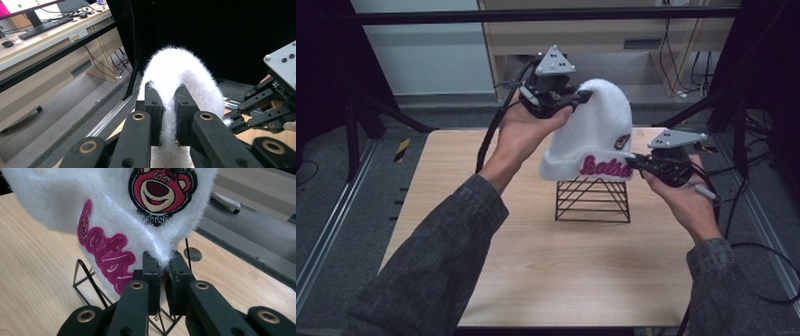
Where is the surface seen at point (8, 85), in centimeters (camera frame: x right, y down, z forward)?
(-67.0, 0.8, 71.9)

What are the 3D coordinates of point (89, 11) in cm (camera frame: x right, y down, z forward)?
(-55.6, -68.9, 143.3)

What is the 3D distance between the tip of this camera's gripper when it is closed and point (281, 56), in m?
0.15

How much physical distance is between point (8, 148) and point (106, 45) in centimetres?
123.7

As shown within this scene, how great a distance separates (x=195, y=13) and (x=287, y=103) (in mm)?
1086

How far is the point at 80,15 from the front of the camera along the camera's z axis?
4.413 ft

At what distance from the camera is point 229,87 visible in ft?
4.36

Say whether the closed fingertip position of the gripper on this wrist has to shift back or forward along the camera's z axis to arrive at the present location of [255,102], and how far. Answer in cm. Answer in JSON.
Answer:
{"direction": "forward", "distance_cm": 10.3}

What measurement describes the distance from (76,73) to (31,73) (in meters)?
0.56

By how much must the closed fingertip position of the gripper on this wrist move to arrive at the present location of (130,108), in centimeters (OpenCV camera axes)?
(-16.8, 21.2, 127.7)

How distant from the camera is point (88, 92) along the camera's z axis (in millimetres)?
1676

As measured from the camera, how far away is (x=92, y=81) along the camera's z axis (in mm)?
1827

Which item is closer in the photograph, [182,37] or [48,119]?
[182,37]

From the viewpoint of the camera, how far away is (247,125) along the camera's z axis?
0.708ft

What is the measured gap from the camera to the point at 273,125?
0.629 feet

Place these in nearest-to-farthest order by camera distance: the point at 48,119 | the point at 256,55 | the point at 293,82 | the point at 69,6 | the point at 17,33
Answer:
the point at 293,82, the point at 256,55, the point at 17,33, the point at 48,119, the point at 69,6

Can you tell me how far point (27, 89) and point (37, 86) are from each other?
0.199 ft

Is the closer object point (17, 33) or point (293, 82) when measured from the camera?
point (293, 82)

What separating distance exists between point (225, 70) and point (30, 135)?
1818 millimetres

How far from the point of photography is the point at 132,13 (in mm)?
1154

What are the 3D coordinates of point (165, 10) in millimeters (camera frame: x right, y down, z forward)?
(138, -593, 1225)

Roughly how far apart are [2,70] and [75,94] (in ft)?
2.60

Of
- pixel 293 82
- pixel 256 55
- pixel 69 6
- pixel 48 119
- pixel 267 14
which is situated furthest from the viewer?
pixel 69 6

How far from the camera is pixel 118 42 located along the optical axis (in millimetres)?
1669

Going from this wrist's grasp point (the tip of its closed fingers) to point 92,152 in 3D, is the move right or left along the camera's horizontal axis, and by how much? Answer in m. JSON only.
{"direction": "left", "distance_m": 0.029}

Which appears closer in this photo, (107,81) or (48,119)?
(48,119)

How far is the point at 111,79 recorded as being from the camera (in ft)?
5.61
